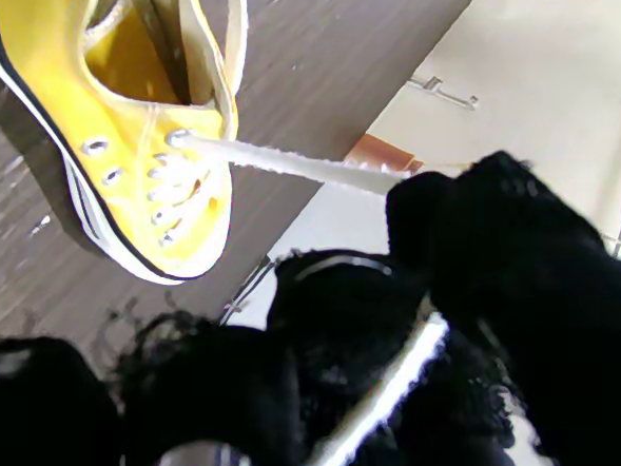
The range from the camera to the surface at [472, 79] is 67.7 centimetres.
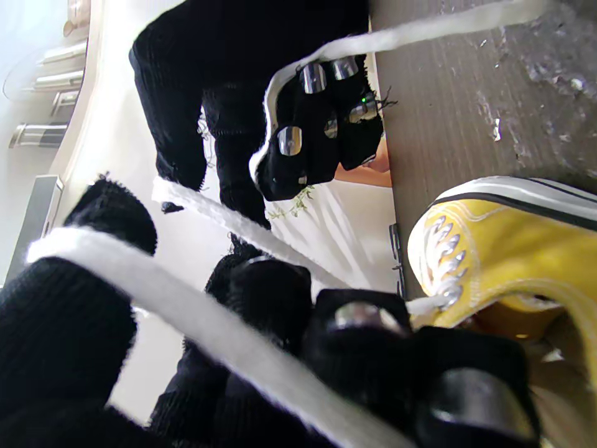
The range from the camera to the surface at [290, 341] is 7.3 centimetres.
